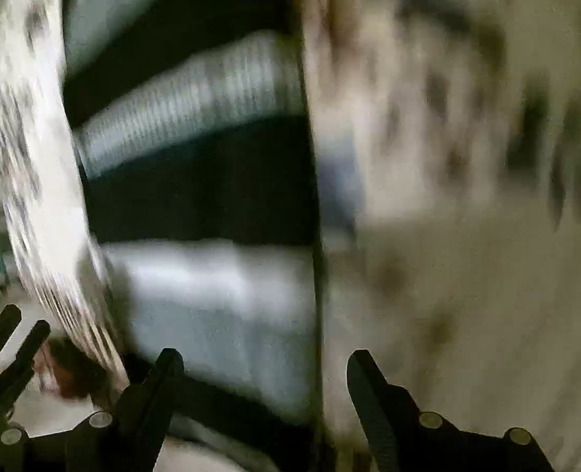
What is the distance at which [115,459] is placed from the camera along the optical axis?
54 mm

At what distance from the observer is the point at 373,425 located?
78 mm

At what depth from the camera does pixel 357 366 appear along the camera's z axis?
0.100 meters

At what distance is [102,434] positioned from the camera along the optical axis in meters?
0.056

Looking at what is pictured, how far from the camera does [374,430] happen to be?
76mm

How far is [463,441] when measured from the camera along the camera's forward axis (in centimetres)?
5.8

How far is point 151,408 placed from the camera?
7.2cm

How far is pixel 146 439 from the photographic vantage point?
0.064m

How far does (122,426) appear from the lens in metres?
0.062
